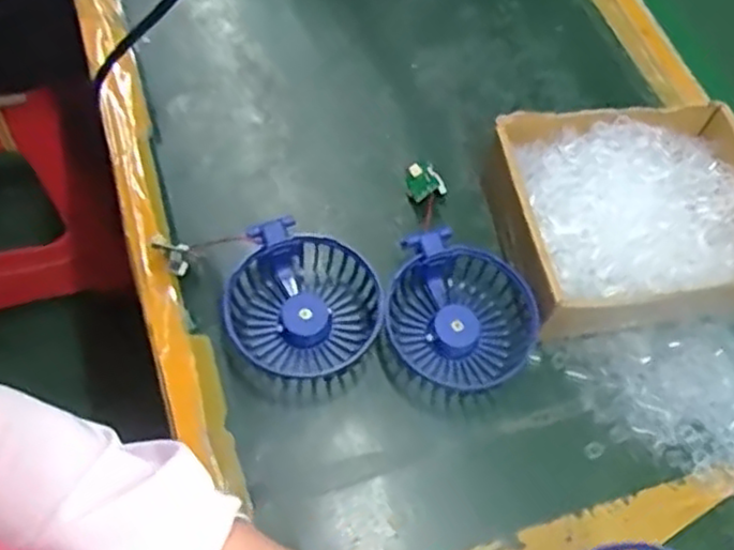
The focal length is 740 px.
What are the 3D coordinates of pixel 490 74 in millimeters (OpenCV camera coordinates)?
(93, -151, 555)

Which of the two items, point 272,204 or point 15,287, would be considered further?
point 15,287

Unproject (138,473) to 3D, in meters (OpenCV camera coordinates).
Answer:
(-0.103, 0.090, 0.337)

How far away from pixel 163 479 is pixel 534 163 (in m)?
0.286

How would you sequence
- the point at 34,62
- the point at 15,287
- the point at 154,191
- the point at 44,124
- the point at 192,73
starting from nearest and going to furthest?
the point at 154,191 < the point at 192,73 < the point at 34,62 < the point at 44,124 < the point at 15,287

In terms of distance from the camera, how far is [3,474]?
0.342m

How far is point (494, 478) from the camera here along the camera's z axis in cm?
42.1

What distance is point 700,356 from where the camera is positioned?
44.1 centimetres

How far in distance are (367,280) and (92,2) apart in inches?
12.83

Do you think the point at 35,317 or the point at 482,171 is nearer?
the point at 482,171

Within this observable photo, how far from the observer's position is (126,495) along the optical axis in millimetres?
326

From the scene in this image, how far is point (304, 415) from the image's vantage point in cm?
43.1

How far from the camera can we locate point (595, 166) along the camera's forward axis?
459mm

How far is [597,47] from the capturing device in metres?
0.576

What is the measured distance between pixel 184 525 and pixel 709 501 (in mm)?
291

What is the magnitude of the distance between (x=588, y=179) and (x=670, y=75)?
0.181 metres

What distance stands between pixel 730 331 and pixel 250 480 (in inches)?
12.16

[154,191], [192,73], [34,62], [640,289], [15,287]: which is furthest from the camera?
[15,287]

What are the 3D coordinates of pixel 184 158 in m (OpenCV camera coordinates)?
(-0.123, -0.078, 0.503)

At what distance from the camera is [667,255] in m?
0.439

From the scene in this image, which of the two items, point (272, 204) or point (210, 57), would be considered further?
point (210, 57)

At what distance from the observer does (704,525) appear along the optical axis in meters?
0.414

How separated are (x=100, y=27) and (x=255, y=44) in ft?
0.406
